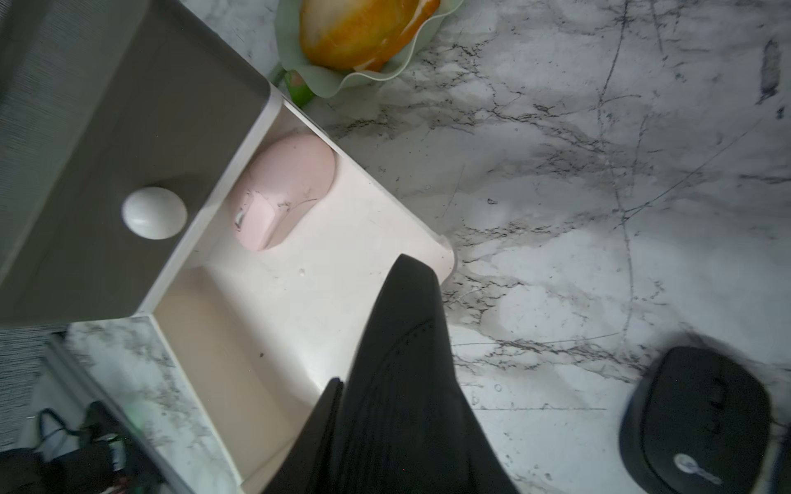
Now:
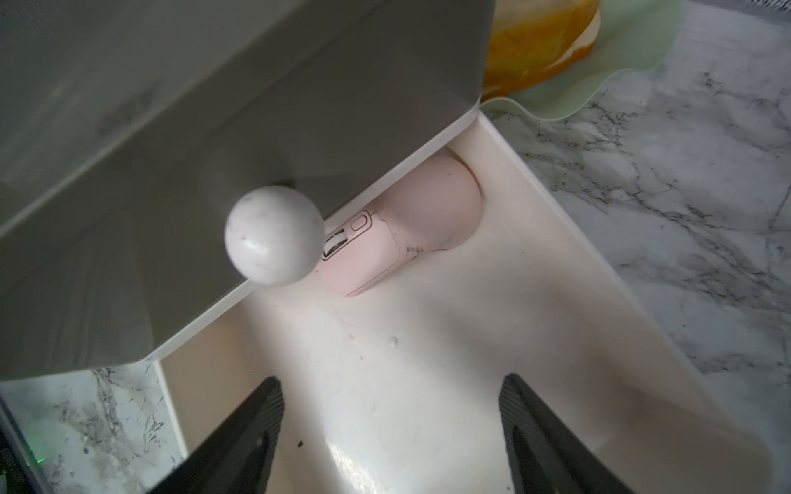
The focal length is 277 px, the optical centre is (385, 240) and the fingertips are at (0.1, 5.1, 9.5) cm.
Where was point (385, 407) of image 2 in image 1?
[306, 317]
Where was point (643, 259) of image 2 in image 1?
[504, 161]
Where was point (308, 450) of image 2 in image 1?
[268, 357]
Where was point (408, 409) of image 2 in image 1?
[319, 314]
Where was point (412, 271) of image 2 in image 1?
[304, 221]
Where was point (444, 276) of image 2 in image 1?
[323, 218]
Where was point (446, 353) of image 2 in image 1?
[335, 270]
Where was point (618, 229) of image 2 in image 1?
[483, 143]
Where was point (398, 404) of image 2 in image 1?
[313, 313]
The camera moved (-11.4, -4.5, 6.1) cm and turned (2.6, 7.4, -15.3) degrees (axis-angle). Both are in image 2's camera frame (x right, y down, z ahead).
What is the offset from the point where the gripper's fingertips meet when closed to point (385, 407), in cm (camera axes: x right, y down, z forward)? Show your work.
In image 1: (306, 317)
Lens distortion: small
Without the rotation = (306, 317) rotated by (-2.6, -7.4, 15.3) degrees = (244, 305)
Disparity in x = 244 − 385 = -141 px
Pixels from centre = 244 − 385 = -141 px
Depth = (focal length × move right − pixels from centre × move ahead) / disparity = (277 × (-11.4) − (-141) × 6.1) / (-141) = (-3157.8 − (-860.1)) / (-141) = -2297.7 / (-141) = 16.3 cm
Right of the camera ≈ 0.0 cm
Down from the camera ≈ 9.2 cm
From the fingertips = (right, down, depth) − fingertips = (0.0, 9.2, 16.3) − (0.1, 5.1, 9.5) = (-0.1, 4.1, 6.8) cm
Is that point where the fingertips would close? no
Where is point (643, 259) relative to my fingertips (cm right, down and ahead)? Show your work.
In image 1: (504, 161)
Lens distortion: small
Without the rotation = (504, 161) rotated by (-2.6, -7.4, 15.3) degrees = (477, 205)
Disparity in x = 477 − 643 = -166 px
Pixels from centre = 477 − 385 = 92 px
Depth = (focal length × move right − pixels from centre × move ahead) / disparity = (277 × (-11.4) − 92 × 6.1) / (-166) = (-3157.8 − 561.2) / (-166) = -3719 / (-166) = 22.4 cm
Right of the camera = (x − centre x) × depth / focal length = (643 − 385) × 22.4 / 277 = 20.9 cm
Down from the camera = (y − centre y) × depth / focal length = (259 − 240) × 22.4 / 277 = 1.5 cm
From the fingertips = (right, down, depth) − fingertips = (20.9, 1.5, 22.4) − (0.1, 5.1, 9.5) = (20.8, -3.6, 12.9) cm
Is that point where the fingertips would close? no
